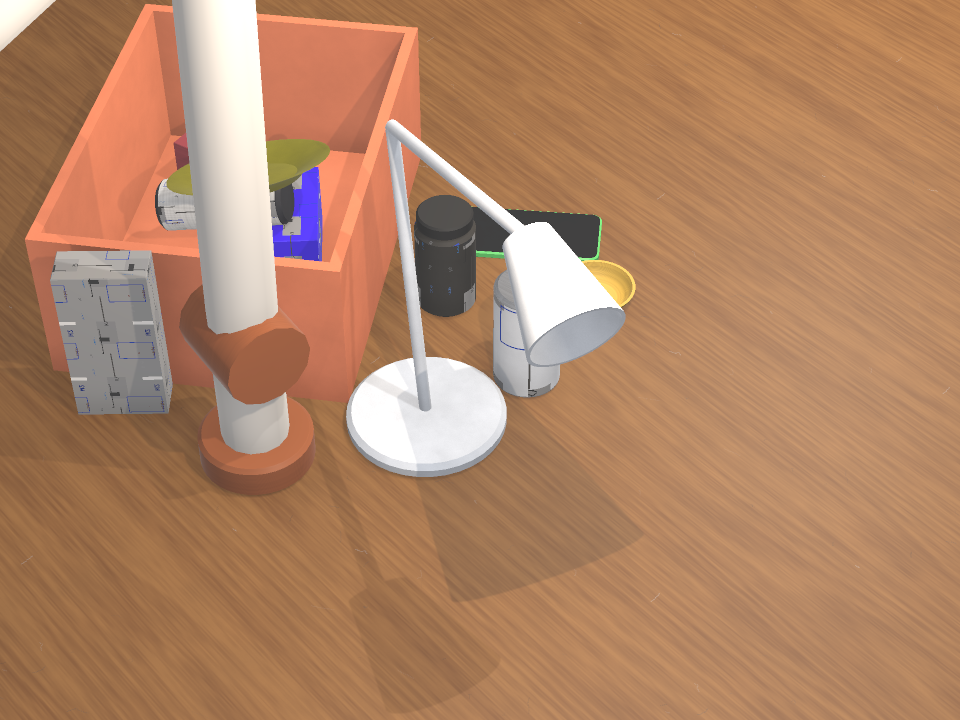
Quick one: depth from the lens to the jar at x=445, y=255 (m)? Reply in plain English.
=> The z-distance from the camera to the jar at x=445, y=255 is 1.86 m.
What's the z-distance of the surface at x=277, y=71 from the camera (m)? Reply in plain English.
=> Looking through the camera, the surface at x=277, y=71 is about 2.06 m away.
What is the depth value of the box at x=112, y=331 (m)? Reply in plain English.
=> In this image, the depth of the box at x=112, y=331 is roughly 1.75 m.
